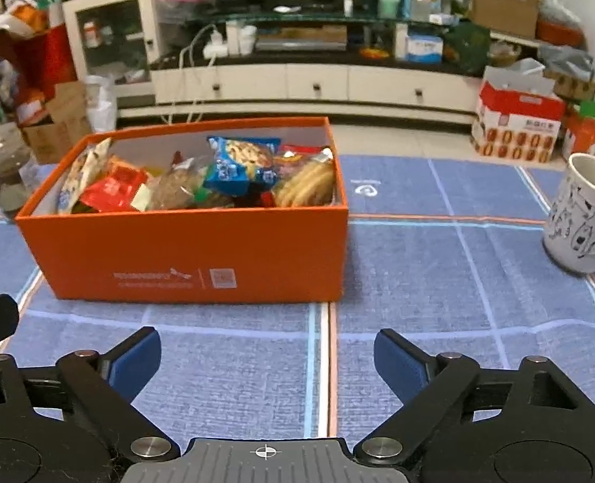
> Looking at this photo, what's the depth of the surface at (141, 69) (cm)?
155.0
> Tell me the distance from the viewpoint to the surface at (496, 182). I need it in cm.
49.0
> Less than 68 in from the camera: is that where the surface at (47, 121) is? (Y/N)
Y
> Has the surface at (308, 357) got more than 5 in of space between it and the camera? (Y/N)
Y
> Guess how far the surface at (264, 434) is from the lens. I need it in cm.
24.5
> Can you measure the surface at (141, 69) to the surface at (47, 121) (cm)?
50.8
